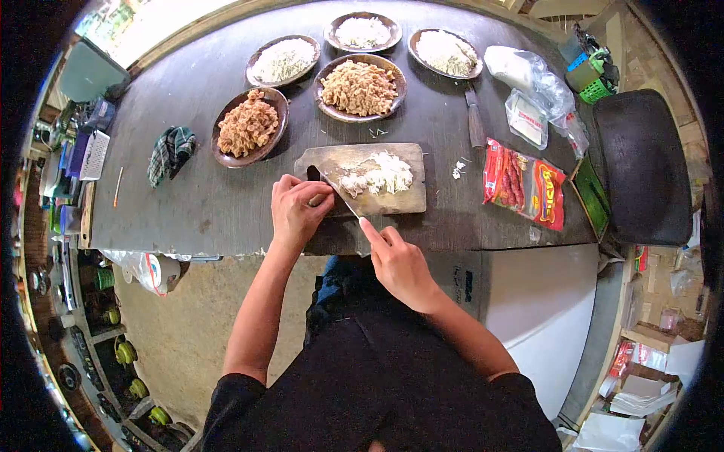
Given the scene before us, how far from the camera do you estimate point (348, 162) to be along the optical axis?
1.322 ft

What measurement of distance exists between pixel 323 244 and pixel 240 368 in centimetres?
26.7

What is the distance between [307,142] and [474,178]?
0.344m

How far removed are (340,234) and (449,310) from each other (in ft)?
0.752

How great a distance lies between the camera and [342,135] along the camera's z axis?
420 millimetres

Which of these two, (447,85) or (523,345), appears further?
(523,345)

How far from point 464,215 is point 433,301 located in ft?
0.632

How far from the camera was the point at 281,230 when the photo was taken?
34.2 cm

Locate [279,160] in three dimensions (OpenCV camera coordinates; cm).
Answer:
(-17.0, -14.9, 42.1)

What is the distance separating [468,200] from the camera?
425mm

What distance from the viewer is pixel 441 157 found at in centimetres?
42.6

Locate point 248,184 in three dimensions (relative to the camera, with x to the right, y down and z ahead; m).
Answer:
(-0.236, -0.103, 0.416)

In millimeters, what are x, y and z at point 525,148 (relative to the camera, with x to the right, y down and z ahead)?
(384, -208, 426)

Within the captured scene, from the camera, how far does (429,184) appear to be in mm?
428

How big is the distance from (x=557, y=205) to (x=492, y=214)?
211 mm

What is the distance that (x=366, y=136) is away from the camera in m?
0.421

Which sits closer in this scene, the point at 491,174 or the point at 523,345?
the point at 491,174

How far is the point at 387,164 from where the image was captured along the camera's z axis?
394 mm

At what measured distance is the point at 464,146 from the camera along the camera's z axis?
42.4 cm

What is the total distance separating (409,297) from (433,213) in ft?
0.583
